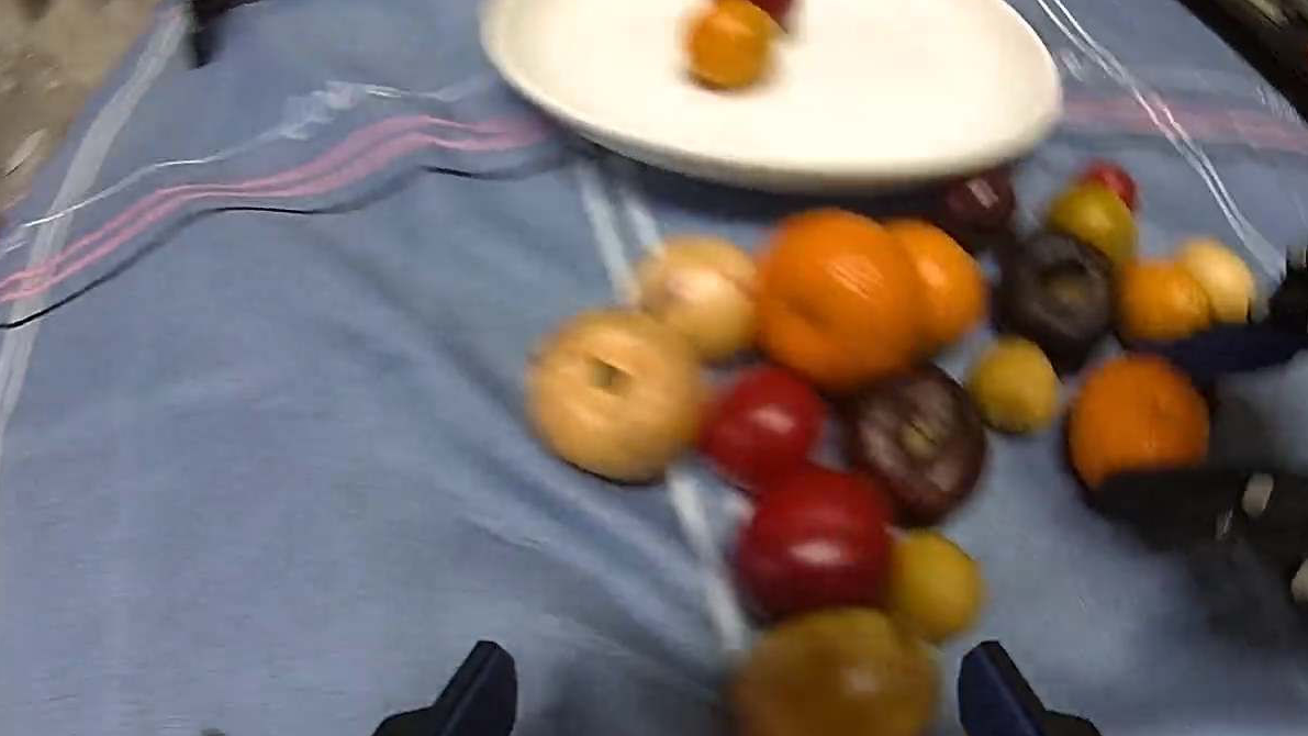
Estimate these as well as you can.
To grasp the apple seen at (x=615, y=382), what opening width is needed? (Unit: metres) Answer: Somewhere near 0.046m.
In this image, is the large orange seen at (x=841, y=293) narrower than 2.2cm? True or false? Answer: False.
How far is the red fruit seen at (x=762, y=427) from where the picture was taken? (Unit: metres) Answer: The depth is 0.163m.
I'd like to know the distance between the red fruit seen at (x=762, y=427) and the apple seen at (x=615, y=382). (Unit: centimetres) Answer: It's about 3.8cm.
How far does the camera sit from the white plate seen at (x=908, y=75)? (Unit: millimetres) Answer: It's 271mm away.
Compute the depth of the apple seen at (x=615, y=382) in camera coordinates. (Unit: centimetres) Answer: I'd estimate 16.4cm.
